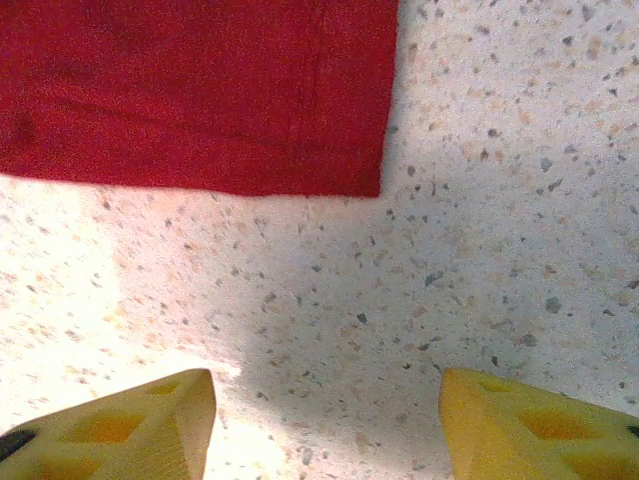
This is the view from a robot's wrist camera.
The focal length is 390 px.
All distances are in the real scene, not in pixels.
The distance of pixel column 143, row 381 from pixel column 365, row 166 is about 0.09 m.
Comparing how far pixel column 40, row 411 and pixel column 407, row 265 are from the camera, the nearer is pixel column 407, row 265.
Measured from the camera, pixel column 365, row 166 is 0.10 m away.
